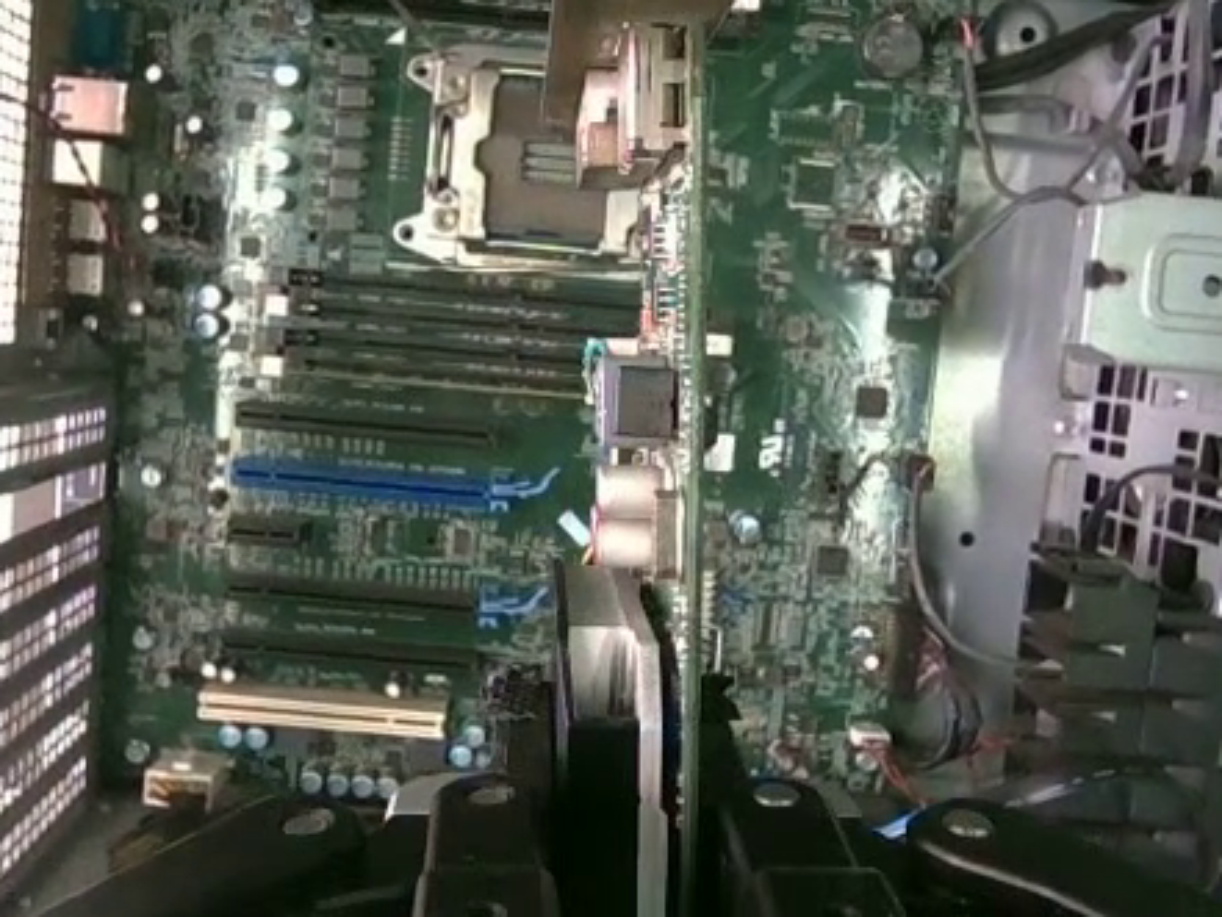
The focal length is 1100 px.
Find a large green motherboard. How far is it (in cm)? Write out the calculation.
Location: (358, 436)
Endpoints: (117, 318), (926, 388)
Apparent span = sqrt((926 - 117)^2 + (388 - 318)^2) = 812 px
Real span ≈ 28.5 cm
Distance from the camera = focal length * real span / apparent span = 1100 * 28.5 / 812 = 38.6 cm
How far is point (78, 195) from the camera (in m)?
0.361
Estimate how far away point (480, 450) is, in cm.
38.3
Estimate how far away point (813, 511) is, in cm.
38.9
